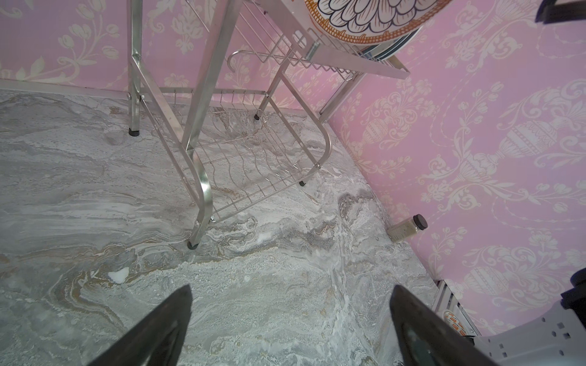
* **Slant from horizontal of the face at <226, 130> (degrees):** 1
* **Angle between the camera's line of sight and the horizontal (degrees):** 41
